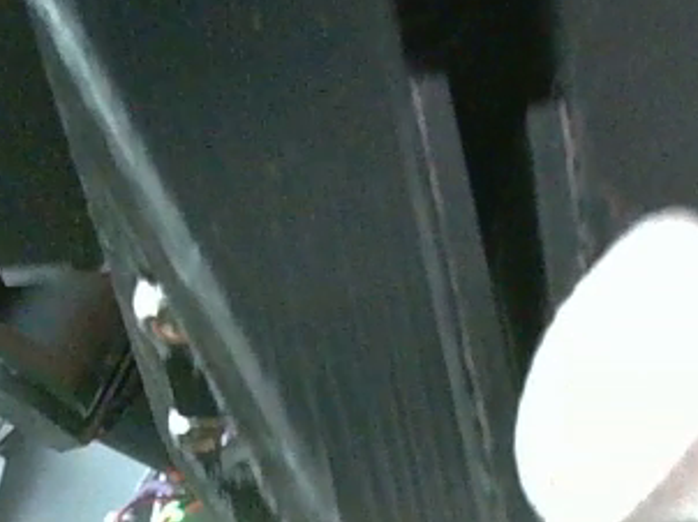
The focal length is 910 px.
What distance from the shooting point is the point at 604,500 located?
4.7cm

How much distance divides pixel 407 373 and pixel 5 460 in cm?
80.4

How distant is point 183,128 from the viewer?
0.051 meters

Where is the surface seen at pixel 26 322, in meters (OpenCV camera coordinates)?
(-0.130, 0.026, 0.396)

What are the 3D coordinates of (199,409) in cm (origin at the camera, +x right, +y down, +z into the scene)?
(-1.3, 1.4, 8.4)

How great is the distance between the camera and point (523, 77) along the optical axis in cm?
6.1

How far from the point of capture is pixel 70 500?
63.6cm

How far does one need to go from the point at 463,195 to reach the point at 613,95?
12 millimetres

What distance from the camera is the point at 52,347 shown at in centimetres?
39.9

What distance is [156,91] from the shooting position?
0.052 metres

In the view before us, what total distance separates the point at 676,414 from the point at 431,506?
0.015m

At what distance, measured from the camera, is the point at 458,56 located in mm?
70

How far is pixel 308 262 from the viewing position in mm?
51

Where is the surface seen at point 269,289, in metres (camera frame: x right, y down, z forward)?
(-0.004, 0.002, 0.050)

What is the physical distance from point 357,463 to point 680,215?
0.025m

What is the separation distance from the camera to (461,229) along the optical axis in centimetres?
5.2
